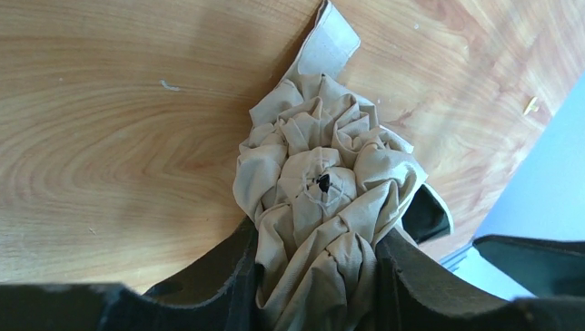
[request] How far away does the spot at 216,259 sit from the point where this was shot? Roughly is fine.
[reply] 9 cm.
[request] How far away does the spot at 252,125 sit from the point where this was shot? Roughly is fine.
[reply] 15 cm.
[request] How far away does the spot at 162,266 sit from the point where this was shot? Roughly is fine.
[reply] 16 cm.
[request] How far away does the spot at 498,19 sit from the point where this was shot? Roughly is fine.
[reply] 24 cm.
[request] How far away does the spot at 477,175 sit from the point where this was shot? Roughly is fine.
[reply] 45 cm.
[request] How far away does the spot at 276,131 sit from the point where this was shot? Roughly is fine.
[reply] 13 cm.
